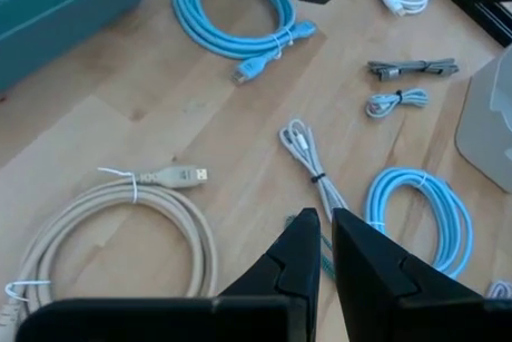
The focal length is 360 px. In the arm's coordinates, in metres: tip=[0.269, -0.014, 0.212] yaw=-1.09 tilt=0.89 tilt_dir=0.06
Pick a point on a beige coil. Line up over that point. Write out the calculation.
Beige coil: at (115, 237)
Where the gripper would land: (178, 285)
Gap right in the image ≈ -0.054 m
Gap up in the image ≈ 0.033 m
Image right, in the arm's axes = (cos(yaw), sin(yaw)) = (cos(-1.09), sin(-1.09)) = (0.462, -0.887)
Image up, in the arm's axes = (-sin(yaw), cos(yaw)) = (0.887, 0.462)
Move = gap right · image right + gap up · image up = -0.054 · (0.462, -0.887) + 0.033 · (0.887, 0.462) = (0.004, 0.063) m
Goal = tip + move = (0.269, -0.014) + (0.004, 0.063) = (0.273, 0.049) m
Length of the move = √(0.004² + 0.063²) = 0.063 m
Already lined up (within 0.02 m)? 0.063 ≥ 0.02, so no
